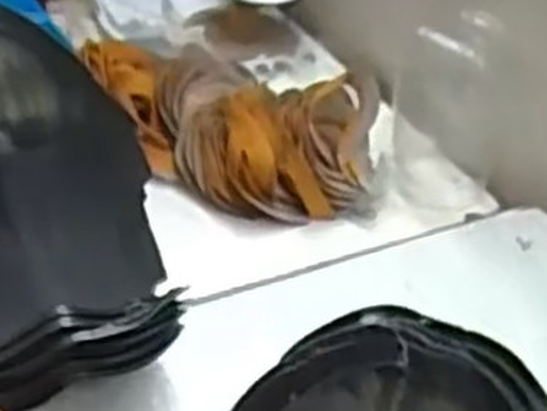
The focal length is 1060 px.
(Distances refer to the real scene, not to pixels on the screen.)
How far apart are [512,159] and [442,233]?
0.090 meters

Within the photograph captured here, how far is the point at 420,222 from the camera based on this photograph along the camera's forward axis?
745 millimetres

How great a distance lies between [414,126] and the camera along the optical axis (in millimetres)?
811

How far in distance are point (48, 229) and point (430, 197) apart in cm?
32.8

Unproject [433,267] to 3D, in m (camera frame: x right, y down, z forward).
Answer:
(0.103, 0.041, 0.710)

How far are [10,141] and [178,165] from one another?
0.804 ft

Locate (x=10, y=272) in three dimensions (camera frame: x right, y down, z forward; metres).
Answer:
(-0.137, 0.035, 0.540)

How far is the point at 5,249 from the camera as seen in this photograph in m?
0.531

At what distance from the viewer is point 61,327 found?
0.454m

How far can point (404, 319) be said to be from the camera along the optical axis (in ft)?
1.456

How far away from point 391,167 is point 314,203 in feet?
0.210

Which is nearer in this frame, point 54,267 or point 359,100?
point 54,267

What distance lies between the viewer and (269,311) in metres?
0.685

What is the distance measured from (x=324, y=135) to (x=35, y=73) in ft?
0.907

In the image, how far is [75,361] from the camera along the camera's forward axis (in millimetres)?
478

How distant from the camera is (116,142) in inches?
22.82

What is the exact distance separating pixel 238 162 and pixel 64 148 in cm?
18.5

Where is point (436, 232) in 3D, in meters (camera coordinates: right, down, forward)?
(0.107, 0.019, 0.728)

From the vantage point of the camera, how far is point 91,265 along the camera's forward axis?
56.4 cm

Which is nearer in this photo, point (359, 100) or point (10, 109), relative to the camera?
point (10, 109)
